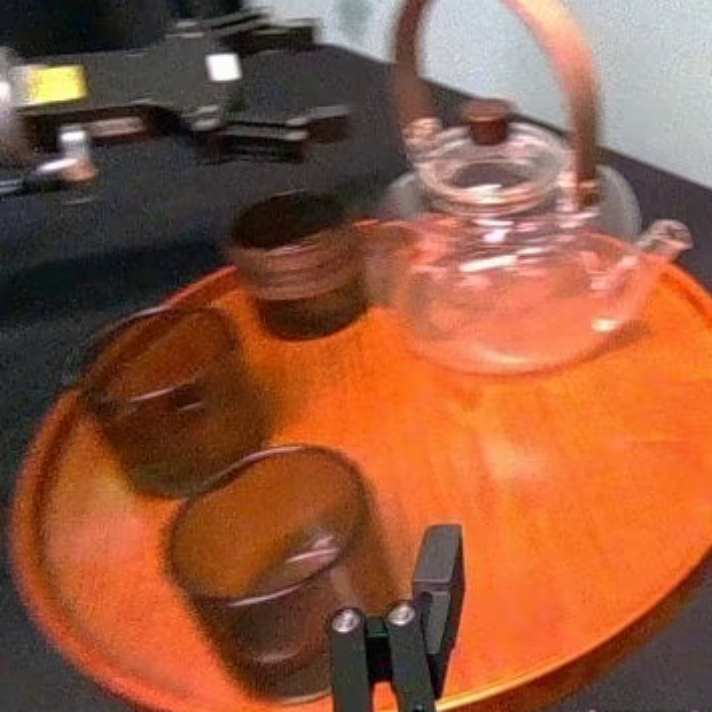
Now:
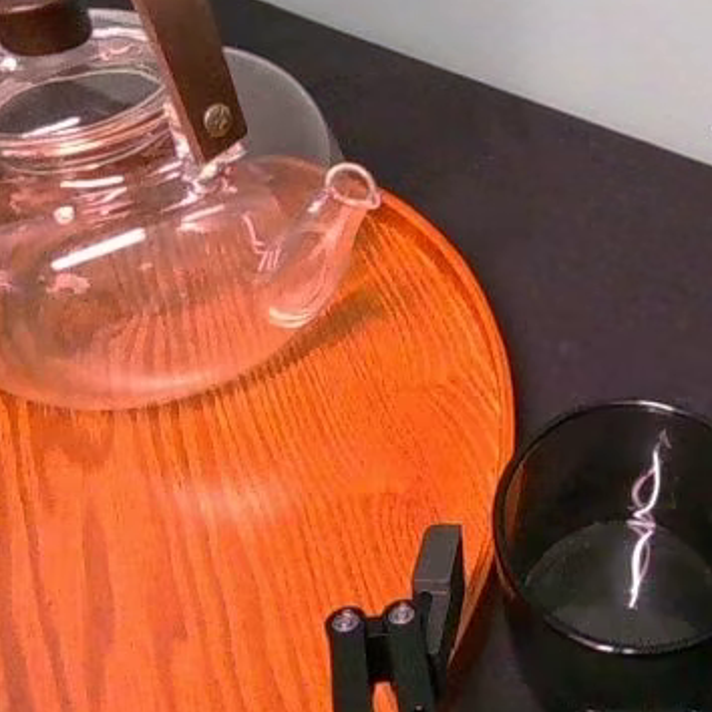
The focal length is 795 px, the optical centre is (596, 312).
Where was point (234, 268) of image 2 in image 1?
[577, 286]
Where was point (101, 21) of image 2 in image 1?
[513, 129]
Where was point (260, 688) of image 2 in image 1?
[583, 542]
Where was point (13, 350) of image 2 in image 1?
[430, 322]
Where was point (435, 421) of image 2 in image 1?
[692, 406]
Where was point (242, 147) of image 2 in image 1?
[598, 209]
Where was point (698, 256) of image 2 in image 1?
out of view
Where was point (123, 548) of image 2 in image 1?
[488, 456]
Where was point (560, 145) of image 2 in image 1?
out of view
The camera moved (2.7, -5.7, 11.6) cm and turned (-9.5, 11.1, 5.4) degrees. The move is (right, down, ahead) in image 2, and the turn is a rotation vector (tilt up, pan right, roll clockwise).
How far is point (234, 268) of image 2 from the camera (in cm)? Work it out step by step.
Same point in image 1: (577, 286)
Lens distortion: small
With the camera's turn undone = (577, 286) rotated by (9.5, -11.1, -5.4) degrees = (409, 159)
Disparity in x = 409 - 234 = 175 px
Pixels from centre = 409 - 596 = -187 px
Depth = (focal length × move right - pixels from centre × move ahead) / disparity = (795 × 2.7 - (-187) × 11.6) / 175 = (2146.5 - (-2169.2)) / 175 = 4315.7 / 175 = 24.7 cm
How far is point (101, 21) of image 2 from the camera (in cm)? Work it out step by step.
Same point in image 1: (513, 129)
Lens distortion: small
With the camera's turn undone = (513, 129) rotated by (9.5, -11.1, -5.4) degrees = (317, -11)
Disparity in x = 317 - 101 = 216 px
Pixels from centre = 317 - 596 = -279 px
Depth = (focal length × move right - pixels from centre × move ahead) / disparity = (795 × 2.7 - (-279) × 11.6) / 216 = (2146.5 - (-3236.4)) / 216 = 5382.9 / 216 = 24.9 cm
